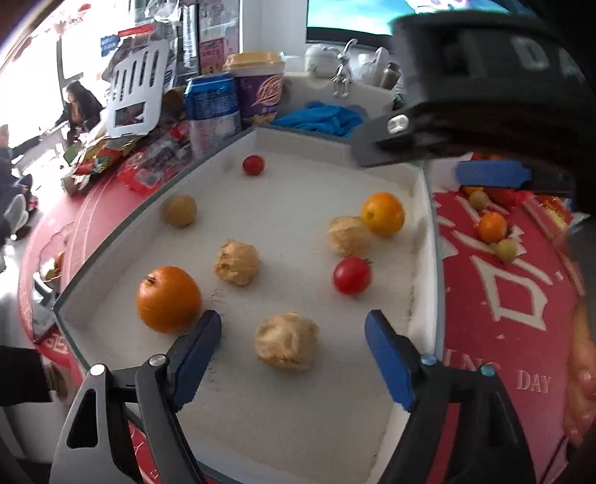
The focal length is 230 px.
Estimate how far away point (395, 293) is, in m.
0.140
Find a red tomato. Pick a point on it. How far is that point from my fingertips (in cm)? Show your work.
Where the fingertips would meet: pixel (292, 313), depth ~ 13.1 cm
Red tomato: pixel (352, 274), depth ~ 12.6 cm
Forward = object depth - fingertip depth = 12.6 - 13.1 = -0.5 cm
Right of the fingertips ~ 3.4 cm
Down from the fingertips ~ -2.3 cm
Distance = sqrt(forward**2 + right**2 + down**2) = sqrt((-0.5)**2 + 3.4**2 + (-2.3)**2) = 4.1 cm
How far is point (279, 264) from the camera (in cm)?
15.3
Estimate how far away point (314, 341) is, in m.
0.097
